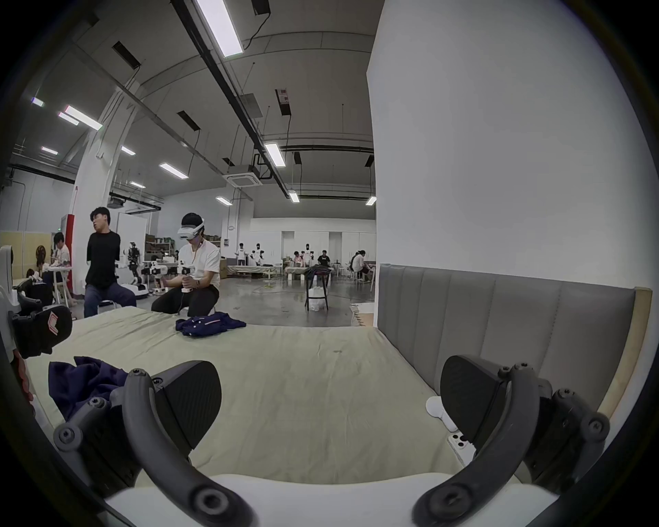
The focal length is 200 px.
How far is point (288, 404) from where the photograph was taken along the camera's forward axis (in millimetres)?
447

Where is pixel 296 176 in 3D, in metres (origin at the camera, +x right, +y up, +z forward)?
(-1.591, 4.194, 8.687)

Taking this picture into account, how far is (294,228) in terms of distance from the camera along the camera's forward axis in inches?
316.71

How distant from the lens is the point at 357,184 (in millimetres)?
9093

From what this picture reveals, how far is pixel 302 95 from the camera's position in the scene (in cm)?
400.6

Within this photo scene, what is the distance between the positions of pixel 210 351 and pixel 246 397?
0.35 metres

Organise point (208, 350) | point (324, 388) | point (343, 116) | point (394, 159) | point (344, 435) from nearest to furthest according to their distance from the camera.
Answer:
point (344, 435), point (324, 388), point (208, 350), point (394, 159), point (343, 116)

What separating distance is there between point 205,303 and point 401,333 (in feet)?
4.55

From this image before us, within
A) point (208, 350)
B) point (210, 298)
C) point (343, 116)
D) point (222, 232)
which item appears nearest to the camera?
point (208, 350)

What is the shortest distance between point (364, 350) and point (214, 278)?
1.38 meters

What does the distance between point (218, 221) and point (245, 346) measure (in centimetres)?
904.5

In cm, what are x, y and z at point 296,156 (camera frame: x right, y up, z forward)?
(-138.9, 454.0, 739.6)

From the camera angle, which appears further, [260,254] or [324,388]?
[260,254]

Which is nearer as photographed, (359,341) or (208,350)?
(208,350)

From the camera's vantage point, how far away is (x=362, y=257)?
281.65 inches

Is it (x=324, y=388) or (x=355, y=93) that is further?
(x=355, y=93)

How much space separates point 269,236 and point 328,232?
2.54 meters

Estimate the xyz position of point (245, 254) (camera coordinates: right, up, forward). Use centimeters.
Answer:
(-360.2, 42.9, 785.3)

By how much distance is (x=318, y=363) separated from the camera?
70.1cm

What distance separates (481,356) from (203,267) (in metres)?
1.78

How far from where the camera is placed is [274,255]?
795.9 cm

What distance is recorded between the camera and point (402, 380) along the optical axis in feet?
1.85

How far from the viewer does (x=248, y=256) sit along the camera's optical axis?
7869mm
